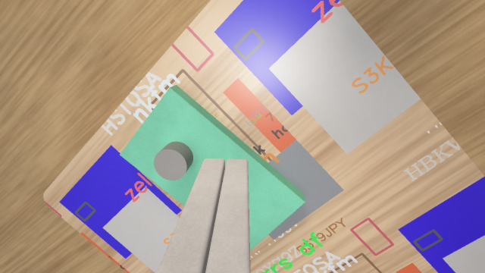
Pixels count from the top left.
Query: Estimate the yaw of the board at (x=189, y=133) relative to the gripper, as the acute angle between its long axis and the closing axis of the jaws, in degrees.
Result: 39
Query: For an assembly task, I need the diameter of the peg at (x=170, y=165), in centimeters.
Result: 2.4
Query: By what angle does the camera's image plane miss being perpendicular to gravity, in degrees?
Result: 19
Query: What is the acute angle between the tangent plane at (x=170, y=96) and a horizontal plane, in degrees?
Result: 0
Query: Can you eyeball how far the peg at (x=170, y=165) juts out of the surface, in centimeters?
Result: 1.6
